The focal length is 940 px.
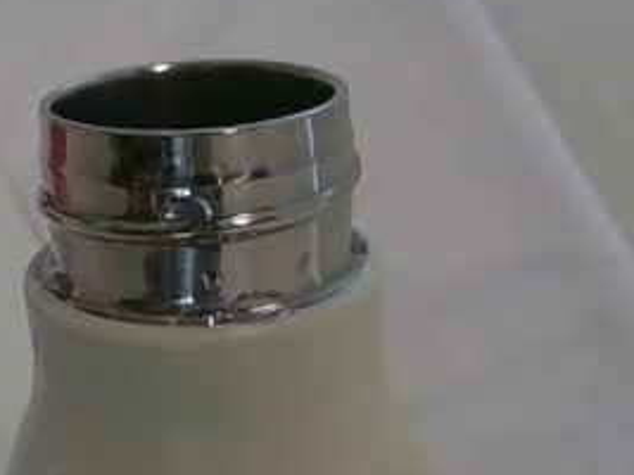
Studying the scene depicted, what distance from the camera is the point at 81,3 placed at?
582 millimetres

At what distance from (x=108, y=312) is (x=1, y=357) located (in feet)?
1.276

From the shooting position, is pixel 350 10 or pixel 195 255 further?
pixel 350 10

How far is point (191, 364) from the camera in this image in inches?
4.28

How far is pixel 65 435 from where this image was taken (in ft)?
0.384

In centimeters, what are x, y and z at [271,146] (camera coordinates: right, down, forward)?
(-0.5, -1.0, 10.9)

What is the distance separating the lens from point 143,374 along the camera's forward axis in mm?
110

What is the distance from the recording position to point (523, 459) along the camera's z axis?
1.643 ft

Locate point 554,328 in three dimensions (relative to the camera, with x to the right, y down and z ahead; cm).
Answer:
(12.2, 4.9, 50.5)

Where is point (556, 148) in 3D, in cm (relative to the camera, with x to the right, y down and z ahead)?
(12.3, -4.5, 51.9)

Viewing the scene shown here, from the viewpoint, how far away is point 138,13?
1.878 feet

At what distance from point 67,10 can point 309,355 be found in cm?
51.9

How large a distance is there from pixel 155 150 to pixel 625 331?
43.1 cm

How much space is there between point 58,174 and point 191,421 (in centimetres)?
3.4

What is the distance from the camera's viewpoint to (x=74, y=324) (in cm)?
11.2

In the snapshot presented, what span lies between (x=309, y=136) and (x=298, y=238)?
1.2 cm

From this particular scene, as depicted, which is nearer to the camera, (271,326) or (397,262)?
(271,326)

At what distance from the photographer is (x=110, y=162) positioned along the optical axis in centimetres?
10.8

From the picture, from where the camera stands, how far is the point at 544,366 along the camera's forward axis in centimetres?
50.3

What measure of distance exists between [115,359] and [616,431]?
0.428 metres
